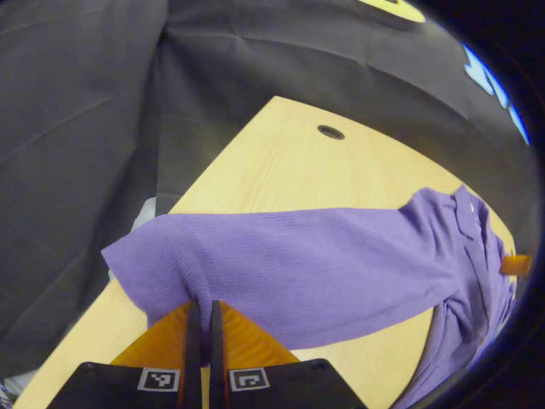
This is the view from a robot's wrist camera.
Compare the spot at (64, 188) with the spot at (202, 256): which one is closer to the camera? the spot at (202, 256)
which one closer to camera, the spot at (183, 306) or the spot at (173, 76)? the spot at (183, 306)
Find the real distance, not the image one, between the spot at (183, 306) and the spot at (299, 102). 621 mm
please estimate depth for the spot at (391, 159) 438 mm
how far away is the spot at (61, 306) from the camera in this shot 387 mm
the spot at (299, 102) further than 400 mm from cam
Write 1 for yes and 0 for no. 1
How far is the spot at (61, 306) to the spot at (202, 256)? 686 mm
